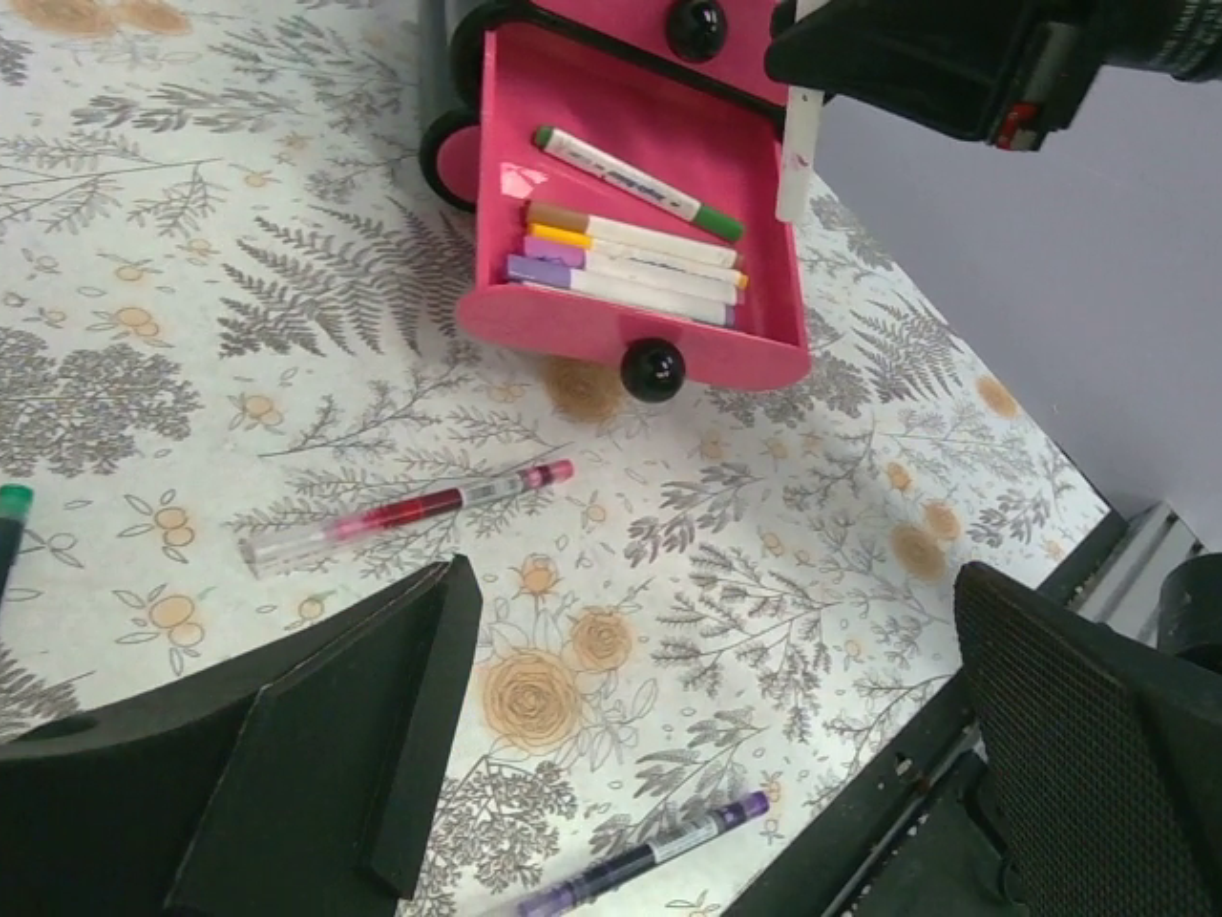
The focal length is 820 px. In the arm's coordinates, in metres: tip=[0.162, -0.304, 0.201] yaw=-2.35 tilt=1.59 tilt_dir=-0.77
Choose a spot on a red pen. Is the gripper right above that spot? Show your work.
Red pen: pixel (283, 549)
Where the gripper would land: (436, 847)
Offset right in the image ~ -0.079 m
Offset up in the image ~ 0.090 m
Image right, in the arm's axes = (cos(yaw), sin(yaw)) = (cos(-2.35), sin(-2.35)) = (-0.703, -0.711)
Image up, in the arm's axes = (-sin(yaw), cos(yaw)) = (0.711, -0.703)
Move = offset right * image right + offset up * image up = -0.079 * (-0.703, -0.711) + 0.090 * (0.711, -0.703) = (0.120, -0.007) m
New position = tip + move = (0.162, -0.304) + (0.120, -0.007) = (0.282, -0.311) m
Distance to move = sqrt(0.120**2 + (-0.007)**2) = 0.120 m
Lined up (within 0.02 m)? 0.120 >= 0.02, so no
